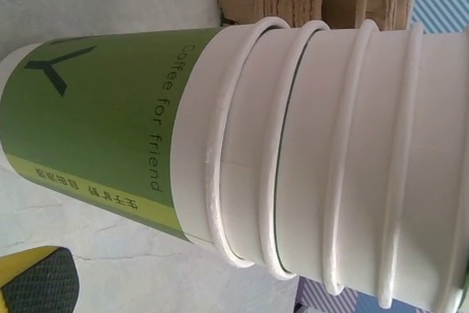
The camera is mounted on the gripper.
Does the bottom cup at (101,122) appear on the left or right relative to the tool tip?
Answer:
left
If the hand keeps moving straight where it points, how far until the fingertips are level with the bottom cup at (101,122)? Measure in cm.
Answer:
4.4
